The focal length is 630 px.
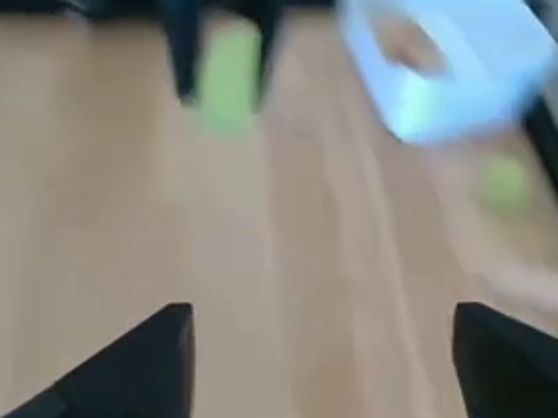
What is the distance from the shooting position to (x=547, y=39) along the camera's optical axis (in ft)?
1.78

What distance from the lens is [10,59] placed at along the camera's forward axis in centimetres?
60.3

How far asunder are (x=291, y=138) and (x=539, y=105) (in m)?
0.23

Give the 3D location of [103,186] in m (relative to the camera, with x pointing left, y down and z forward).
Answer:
(0.145, -0.018, 0.516)

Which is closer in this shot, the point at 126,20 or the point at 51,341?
the point at 51,341

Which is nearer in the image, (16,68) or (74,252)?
(74,252)

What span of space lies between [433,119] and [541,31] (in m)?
0.12

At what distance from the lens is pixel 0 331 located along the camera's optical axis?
1.421 ft

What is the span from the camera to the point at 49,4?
0.64 metres

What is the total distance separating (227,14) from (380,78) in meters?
0.20

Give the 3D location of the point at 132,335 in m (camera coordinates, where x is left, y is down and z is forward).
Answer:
(0.020, 0.018, 0.087)

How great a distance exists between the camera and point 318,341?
1.455 feet

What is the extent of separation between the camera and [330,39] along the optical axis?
646mm

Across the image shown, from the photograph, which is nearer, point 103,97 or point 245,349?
point 245,349

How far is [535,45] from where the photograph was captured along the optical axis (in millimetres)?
558

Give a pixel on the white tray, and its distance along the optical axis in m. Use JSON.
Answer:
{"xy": [448, 37], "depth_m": 0.656}

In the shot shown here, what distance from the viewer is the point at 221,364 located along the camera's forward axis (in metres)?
0.43

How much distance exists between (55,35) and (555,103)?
156.2cm
